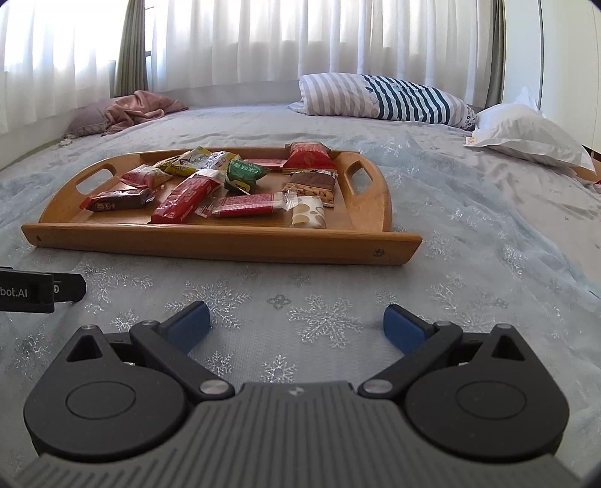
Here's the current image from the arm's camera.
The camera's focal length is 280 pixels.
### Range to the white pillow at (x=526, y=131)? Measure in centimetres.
63.9 centimetres

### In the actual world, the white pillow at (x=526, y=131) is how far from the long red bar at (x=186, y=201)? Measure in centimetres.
99.4 centimetres

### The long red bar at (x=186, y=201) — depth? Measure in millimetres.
226 millimetres

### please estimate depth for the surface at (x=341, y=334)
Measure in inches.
5.6 inches

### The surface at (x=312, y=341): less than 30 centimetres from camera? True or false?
true

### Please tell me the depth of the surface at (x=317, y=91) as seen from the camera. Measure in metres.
1.068 metres

